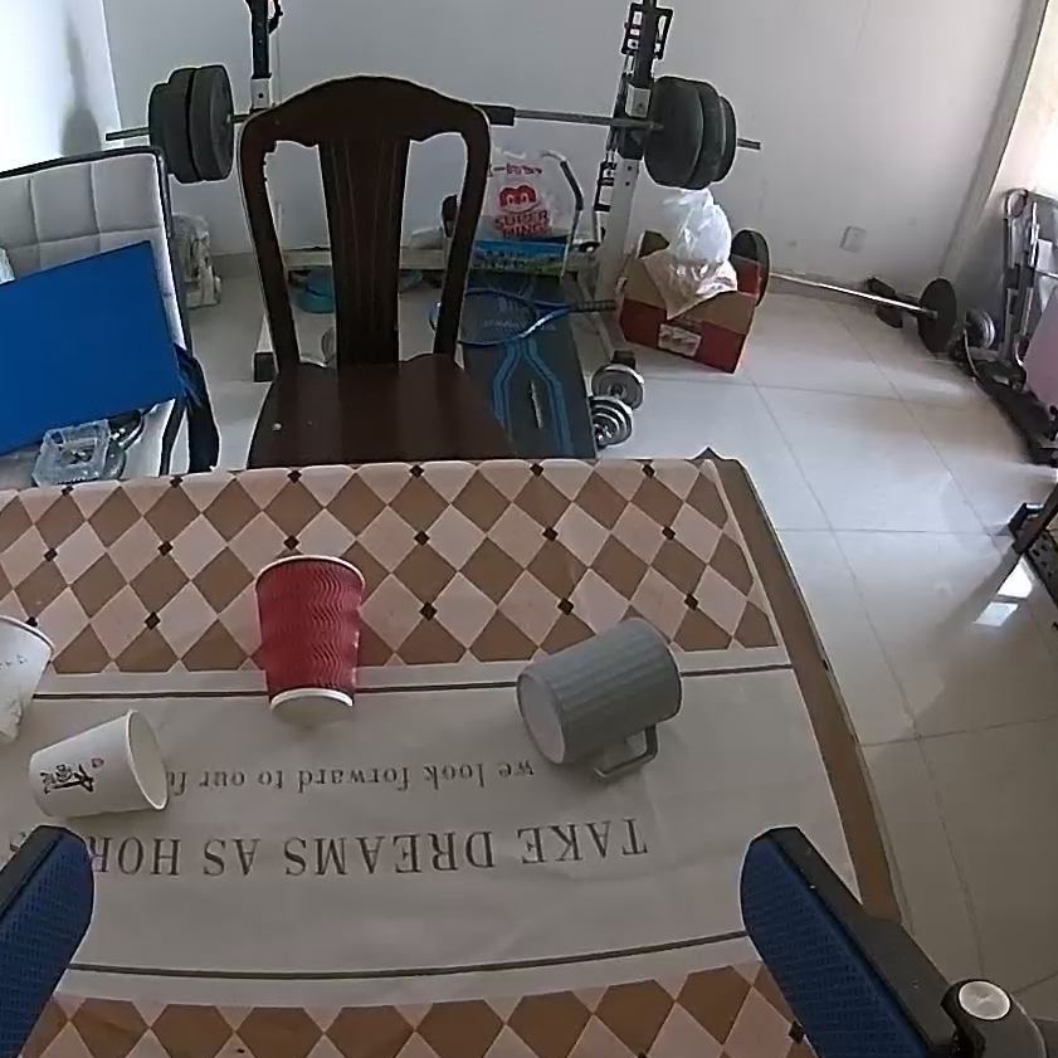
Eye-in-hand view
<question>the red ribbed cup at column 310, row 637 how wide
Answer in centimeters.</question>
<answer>7.8 centimeters</answer>
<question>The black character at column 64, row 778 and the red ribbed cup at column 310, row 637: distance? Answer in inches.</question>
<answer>8.4 inches</answer>
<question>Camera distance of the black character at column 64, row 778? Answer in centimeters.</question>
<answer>51.7 centimeters</answer>
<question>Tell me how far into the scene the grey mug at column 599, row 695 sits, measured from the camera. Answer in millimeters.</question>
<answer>546 millimeters</answer>
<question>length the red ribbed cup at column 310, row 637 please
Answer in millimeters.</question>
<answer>130 millimeters</answer>
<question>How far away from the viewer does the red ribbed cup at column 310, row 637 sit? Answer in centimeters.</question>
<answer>58.2 centimeters</answer>
